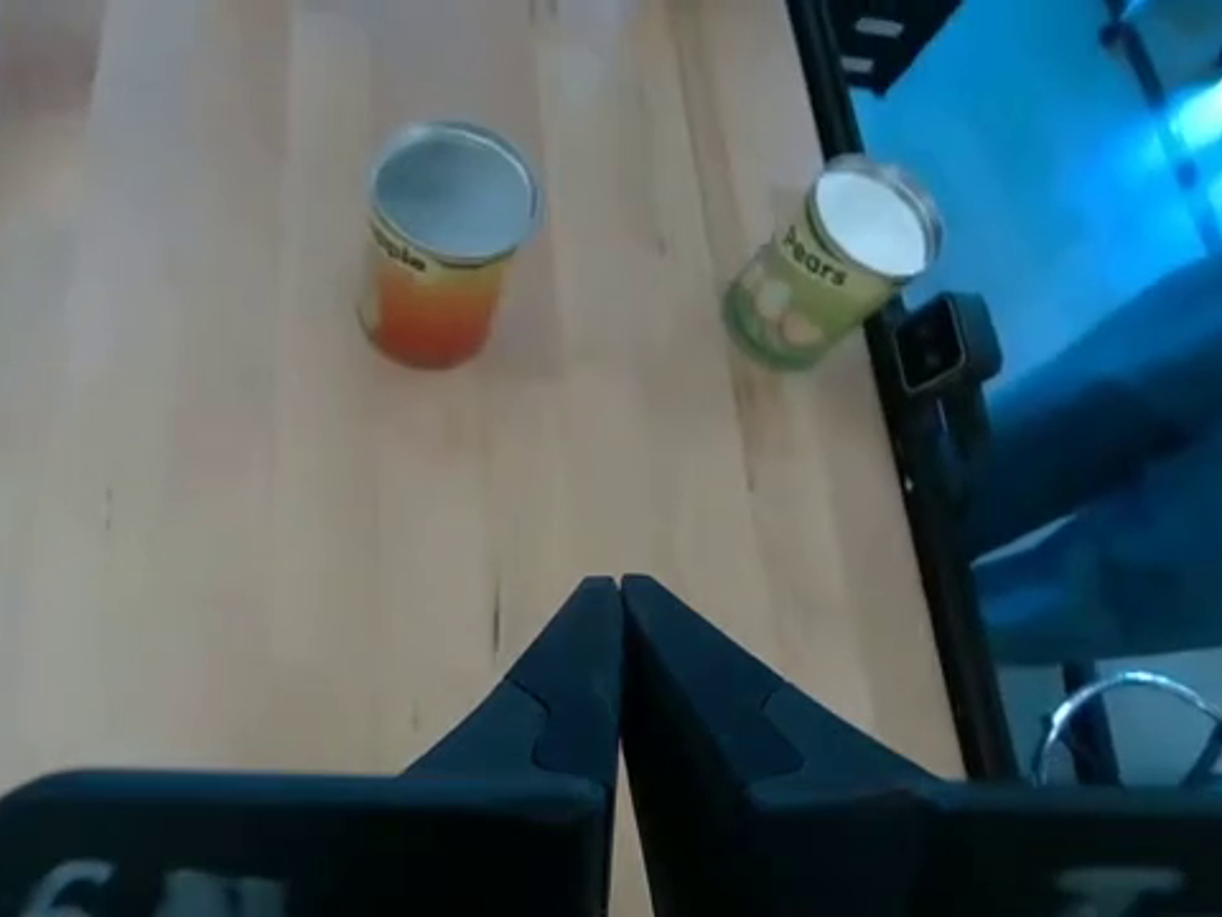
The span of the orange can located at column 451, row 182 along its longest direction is 11cm.
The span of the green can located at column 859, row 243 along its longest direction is 11cm.
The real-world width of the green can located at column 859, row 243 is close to 6cm.
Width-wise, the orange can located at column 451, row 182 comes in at 6cm.
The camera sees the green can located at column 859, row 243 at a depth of 37cm.
